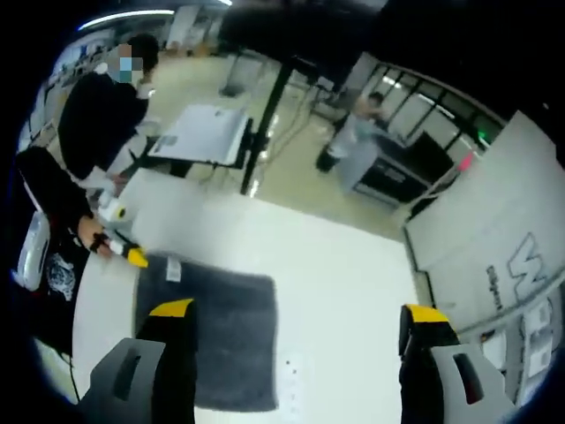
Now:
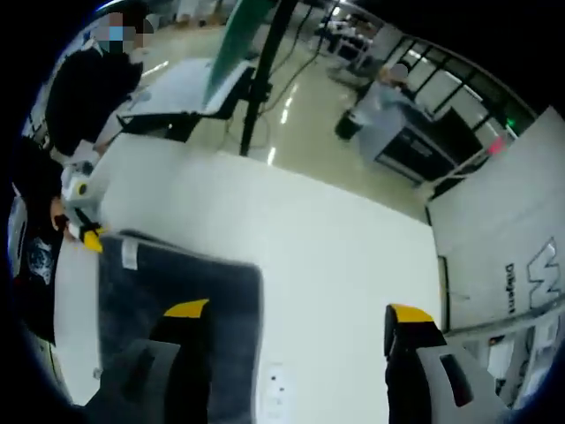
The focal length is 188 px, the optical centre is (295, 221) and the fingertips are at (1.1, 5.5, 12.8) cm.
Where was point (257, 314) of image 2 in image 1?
[273, 317]
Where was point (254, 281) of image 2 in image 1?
[269, 289]
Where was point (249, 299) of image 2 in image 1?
[266, 302]
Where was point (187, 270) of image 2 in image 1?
[216, 280]
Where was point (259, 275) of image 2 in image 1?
[273, 284]
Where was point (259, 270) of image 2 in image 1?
[272, 281]
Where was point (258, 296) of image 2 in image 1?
[272, 302]
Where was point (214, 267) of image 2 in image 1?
[235, 279]
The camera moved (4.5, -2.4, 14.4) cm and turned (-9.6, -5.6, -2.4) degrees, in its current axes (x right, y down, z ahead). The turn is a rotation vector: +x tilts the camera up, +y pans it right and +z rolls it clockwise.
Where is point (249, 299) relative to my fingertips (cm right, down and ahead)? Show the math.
Same point in image 1: (266, 302)
Lens distortion: small
With the camera's turn undone = (266, 302) rotated by (9.6, 5.6, 2.4) degrees = (283, 265)
Disparity in x = 283 - 249 = 34 px
Pixels from centre = 283 - 295 = -12 px
Depth = (focal length * move right - pixels from centre * move ahead) / disparity = (188 * 4.5 - (-12) * 14.4) / 34 = (846 - (-172.8)) / 34 = 1018.8 / 34 = 30.0 cm
Right of the camera ≈ -8.0 cm
Down from the camera ≈ 13.6 cm
From the fingertips = (right, down, depth) - fingertips = (-8.0, 13.6, 30.0) - (1.1, 5.5, 12.8) = (-9.1, 8.1, 17.2) cm
If I closed now, would that point be between the fingertips? no
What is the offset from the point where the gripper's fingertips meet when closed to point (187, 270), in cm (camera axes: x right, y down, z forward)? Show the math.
Same point in image 1: (216, 280)
Lens distortion: too large to triangulate
Estimated depth ≈ 28.5 cm
Right of the camera ≈ -19.1 cm
Down from the camera ≈ 8.8 cm
From the fingertips = (right, down, depth) - fingertips = (-19.1, 8.8, 28.5) - (1.1, 5.5, 12.8) = (-20.2, 3.3, 15.7) cm
If I closed now, would that point be between the fingertips? no
